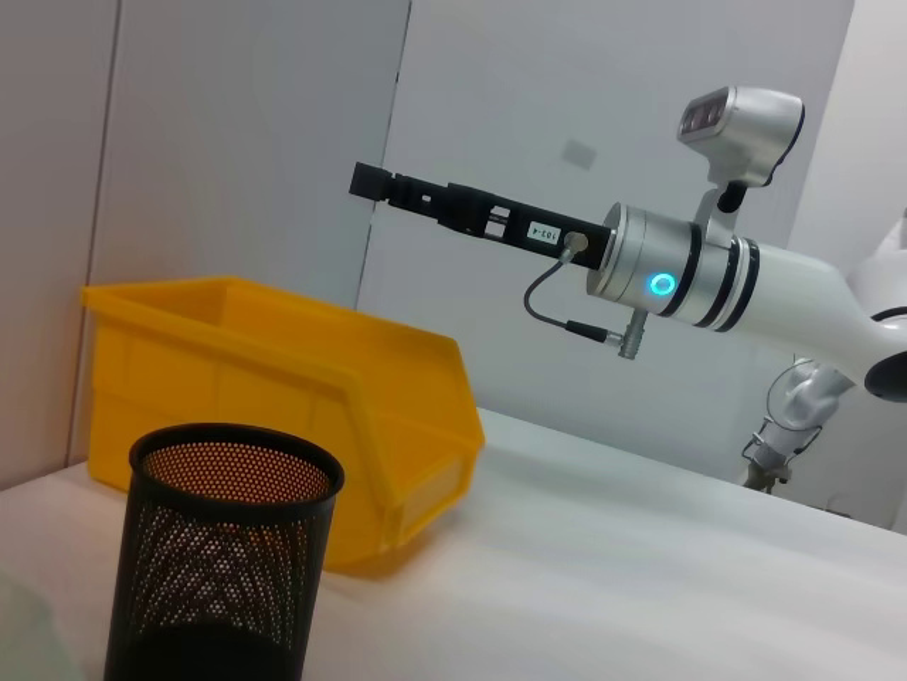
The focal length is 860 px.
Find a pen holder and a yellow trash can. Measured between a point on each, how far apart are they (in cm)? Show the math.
Pen holder: pixel (227, 568), depth ≈ 31.8 cm
Yellow trash can: pixel (285, 371), depth ≈ 46.5 cm
Offset across the image ≈ 6.8 cm
Depth offset = 46.5 - 31.8 = 14.7 cm
Total distance = √(offset across the image² + depth offset²) = √(6.8² + 14.7²) = 16.2 cm
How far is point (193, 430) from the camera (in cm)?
37.2
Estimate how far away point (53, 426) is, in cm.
54.2
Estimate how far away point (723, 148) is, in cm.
49.4
